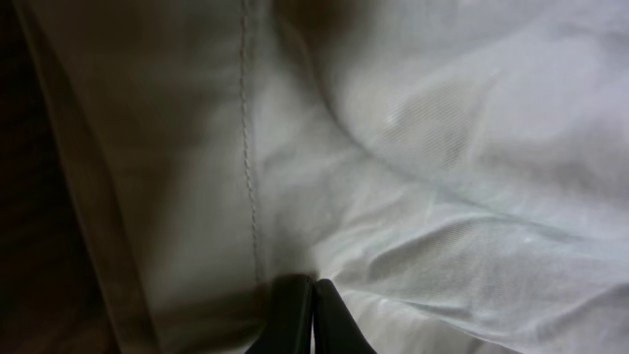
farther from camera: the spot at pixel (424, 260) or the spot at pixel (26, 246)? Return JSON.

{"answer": "spot at pixel (424, 260)"}

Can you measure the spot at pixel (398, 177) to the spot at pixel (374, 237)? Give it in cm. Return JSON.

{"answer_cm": 2.1}

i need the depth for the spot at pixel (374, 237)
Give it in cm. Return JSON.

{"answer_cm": 10.5}

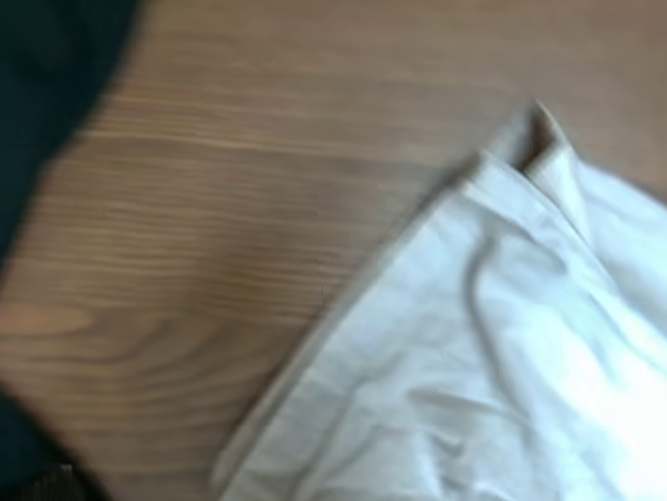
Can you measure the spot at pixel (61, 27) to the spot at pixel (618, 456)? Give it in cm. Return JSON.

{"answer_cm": 35.7}

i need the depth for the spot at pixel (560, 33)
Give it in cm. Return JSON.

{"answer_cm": 32.0}

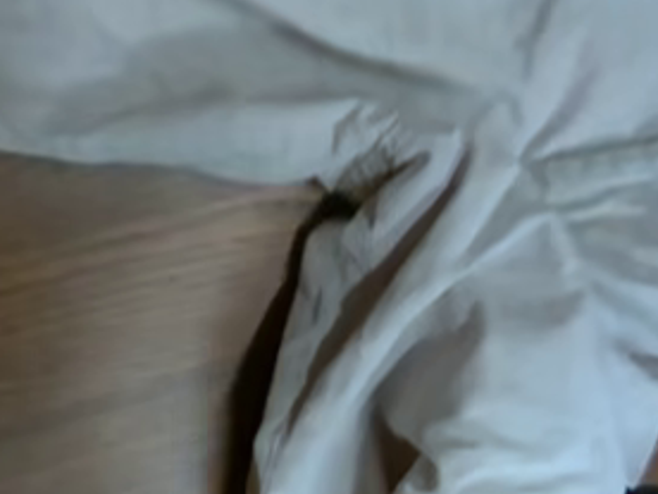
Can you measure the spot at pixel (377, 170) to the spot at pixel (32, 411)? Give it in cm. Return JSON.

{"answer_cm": 19.1}

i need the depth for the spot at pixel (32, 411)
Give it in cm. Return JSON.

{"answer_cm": 33.3}

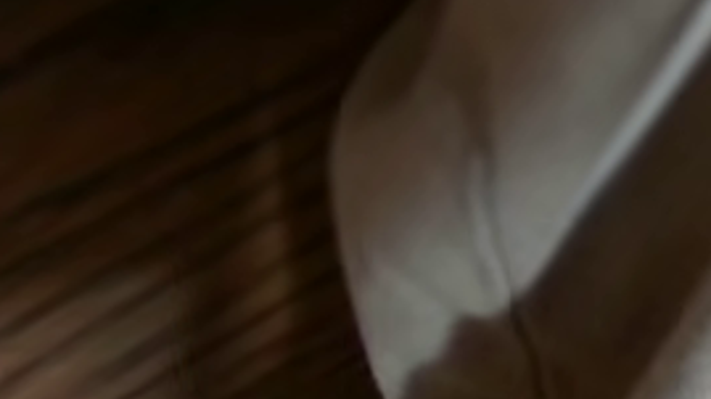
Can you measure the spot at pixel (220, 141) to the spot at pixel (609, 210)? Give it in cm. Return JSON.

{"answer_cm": 4.5}

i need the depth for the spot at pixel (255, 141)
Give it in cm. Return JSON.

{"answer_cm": 10.3}

